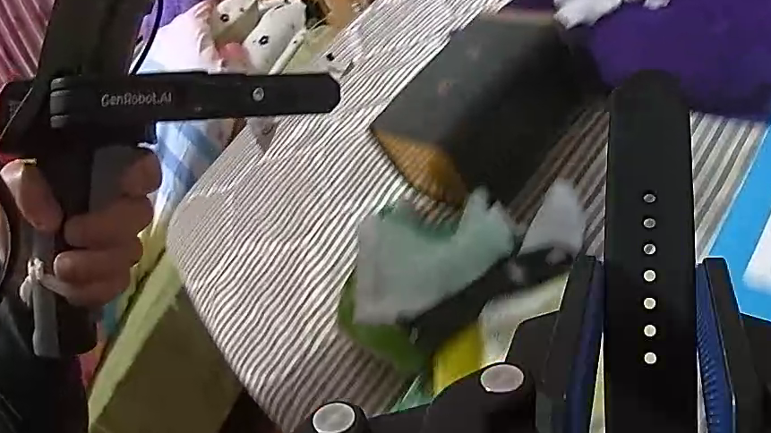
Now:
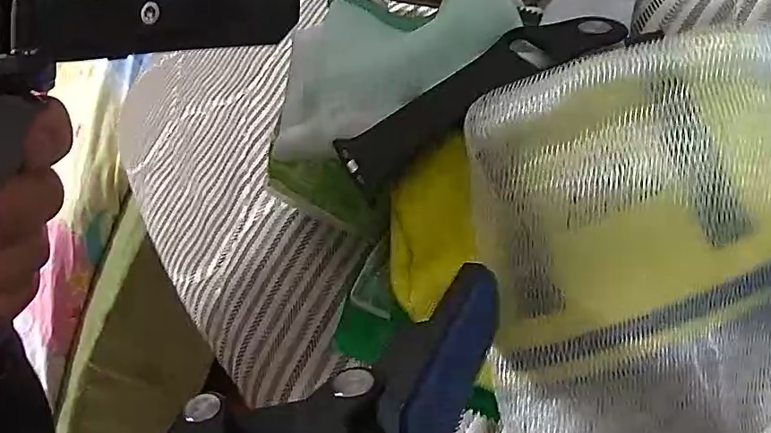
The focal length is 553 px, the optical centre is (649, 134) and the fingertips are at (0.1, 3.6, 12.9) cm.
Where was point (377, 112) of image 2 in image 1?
[423, 301]
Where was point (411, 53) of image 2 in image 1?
[443, 264]
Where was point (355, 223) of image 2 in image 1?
[402, 364]
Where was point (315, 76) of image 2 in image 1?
[380, 270]
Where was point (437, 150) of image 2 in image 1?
[463, 331]
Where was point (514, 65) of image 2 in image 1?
[507, 280]
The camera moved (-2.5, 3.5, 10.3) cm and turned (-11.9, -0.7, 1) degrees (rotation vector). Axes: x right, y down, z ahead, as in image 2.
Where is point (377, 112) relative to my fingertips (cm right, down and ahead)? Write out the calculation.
In image 1: (423, 301)
Lens distortion: too large to triangulate
Depth by eye ≈ 14.1 cm
Right of the camera ≈ -7.6 cm
Down from the camera ≈ -0.6 cm
From the fingertips = (right, down, depth) − fingertips = (-7.6, -0.6, 14.1) − (0.1, 3.6, 12.9) = (-7.7, -4.2, 1.2) cm
Between the fingers? no
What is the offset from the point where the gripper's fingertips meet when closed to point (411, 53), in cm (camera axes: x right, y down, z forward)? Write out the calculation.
In image 1: (443, 264)
Lens distortion: too large to triangulate
Depth by eye ≈ 15.3 cm
Right of the camera ≈ -7.1 cm
Down from the camera ≈ -2.4 cm
From the fingertips = (right, down, depth) − fingertips = (-7.1, -2.4, 15.3) − (0.1, 3.6, 12.9) = (-7.2, -6.0, 2.4) cm
Between the fingers? no
